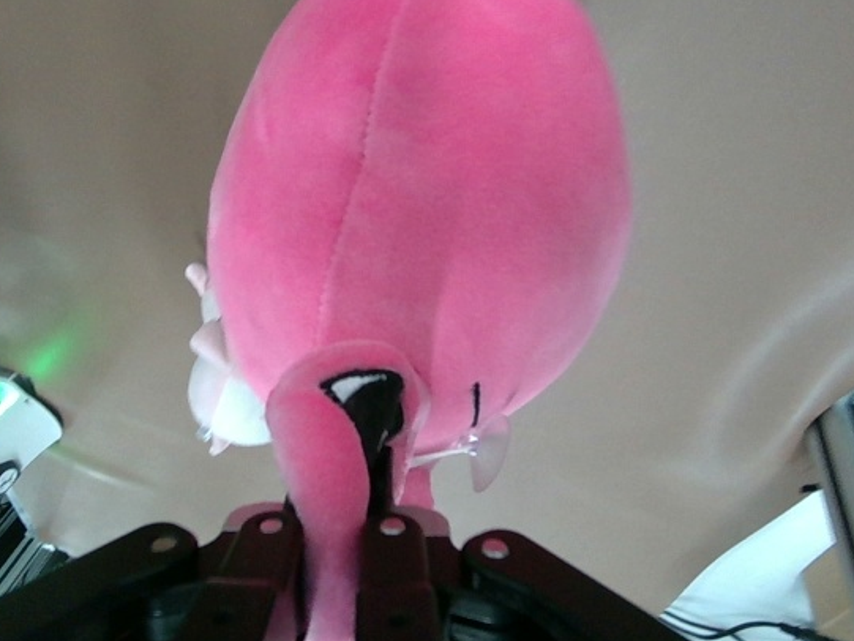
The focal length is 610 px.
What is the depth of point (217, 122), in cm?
51.4
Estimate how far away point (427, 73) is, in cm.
15.6
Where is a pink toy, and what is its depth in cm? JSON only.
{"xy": [420, 210], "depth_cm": 15.2}
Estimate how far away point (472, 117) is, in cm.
15.6
